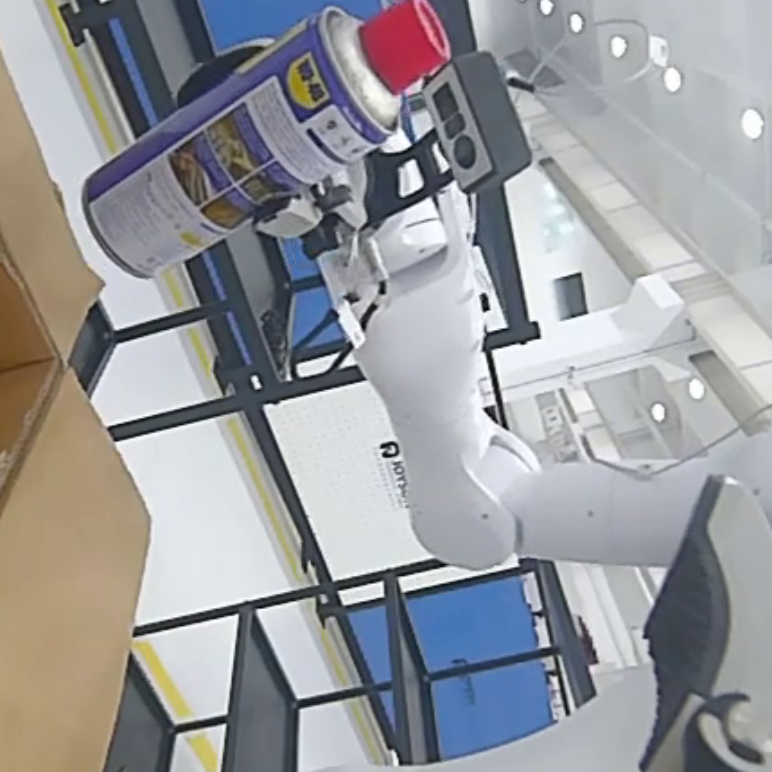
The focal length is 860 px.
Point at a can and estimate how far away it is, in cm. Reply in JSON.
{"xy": [307, 110], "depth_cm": 39.1}
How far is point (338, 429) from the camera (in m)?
3.570
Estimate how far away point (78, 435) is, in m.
0.487
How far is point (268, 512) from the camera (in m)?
3.680
